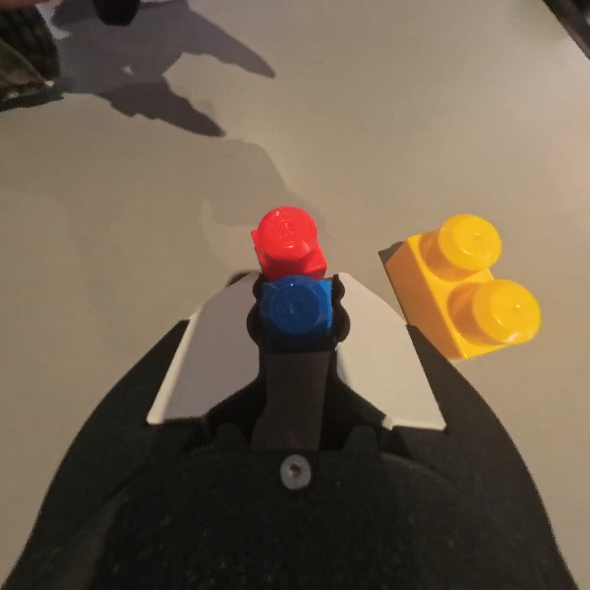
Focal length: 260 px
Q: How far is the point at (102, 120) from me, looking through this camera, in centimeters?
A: 19.9 centimeters.
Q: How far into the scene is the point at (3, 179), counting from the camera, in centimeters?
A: Close to 18.6 centimeters.
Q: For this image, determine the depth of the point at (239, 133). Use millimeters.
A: The point at (239, 133) sits about 195 millimeters away.
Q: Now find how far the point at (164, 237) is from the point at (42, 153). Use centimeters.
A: It's about 12.1 centimeters.
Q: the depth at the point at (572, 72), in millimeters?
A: It's about 205 millimeters away.
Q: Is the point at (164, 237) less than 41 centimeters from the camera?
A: yes
